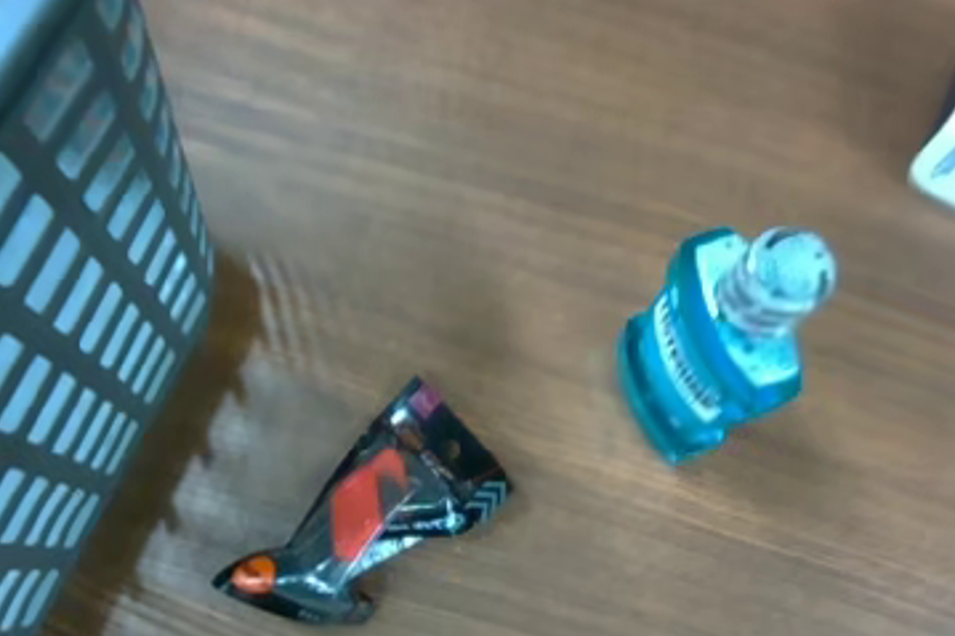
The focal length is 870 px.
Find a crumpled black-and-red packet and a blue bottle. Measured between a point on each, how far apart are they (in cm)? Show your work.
Crumpled black-and-red packet: at (365, 504), depth ≈ 41.0 cm
Blue bottle: at (711, 360), depth ≈ 34.1 cm
Difference in the image plane ≈ 16.1 cm
Depth difference = 41.0 - 34.1 = 6.9 cm
Total distance = √(difference in the image plane² + depth difference²) = √(16.1² + 6.9²) = 17.5 cm
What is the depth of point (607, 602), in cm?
43.6
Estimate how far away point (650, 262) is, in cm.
48.1
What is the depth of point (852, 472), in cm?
46.1
